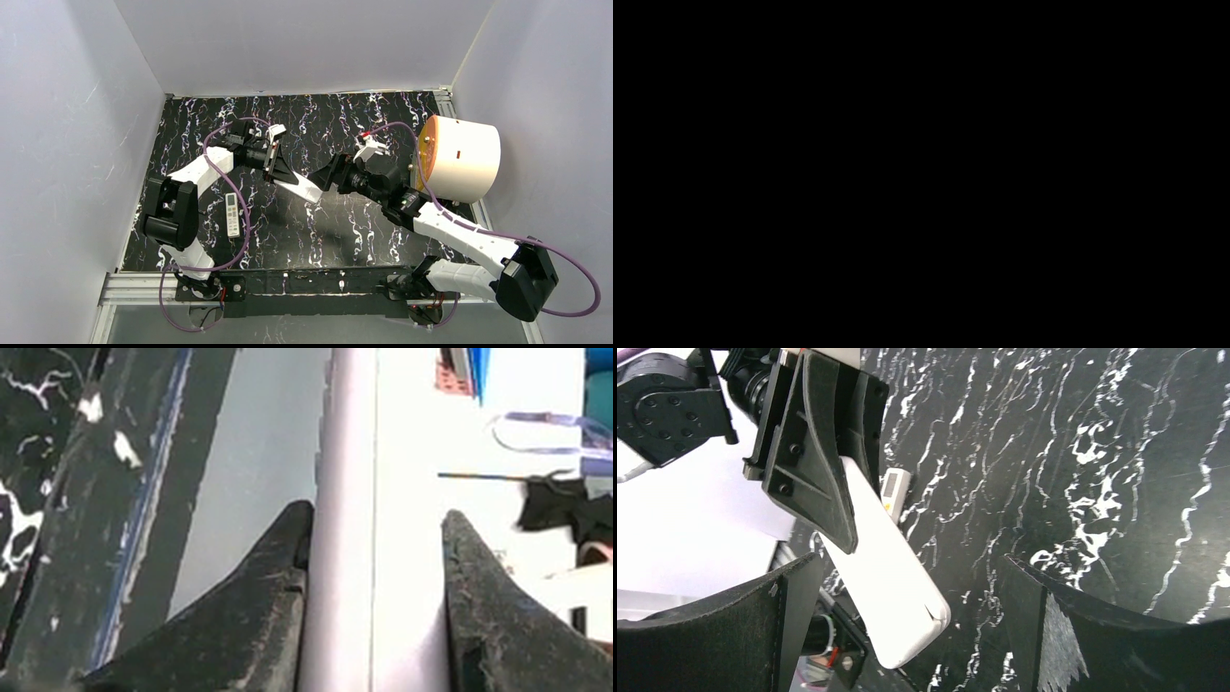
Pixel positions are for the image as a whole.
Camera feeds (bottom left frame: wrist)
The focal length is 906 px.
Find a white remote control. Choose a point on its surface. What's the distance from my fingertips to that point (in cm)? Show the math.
Where the fingertips would meet: at (376, 512), depth ≈ 14.9 cm
White remote control: at (378, 397), depth ≈ 13.5 cm
Ahead = object depth - fingertip depth = 13.5 - 14.9 = -1.4 cm
Right of the fingertips ≈ 0.1 cm
Down from the fingertips ≈ -1.9 cm
Straight-line distance = √(ahead² + right² + down²) = √((-1.4)² + 0.1² + (-1.9)²) = 2.4 cm
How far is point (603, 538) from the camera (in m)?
2.459
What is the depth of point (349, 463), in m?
0.121
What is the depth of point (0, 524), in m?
0.346
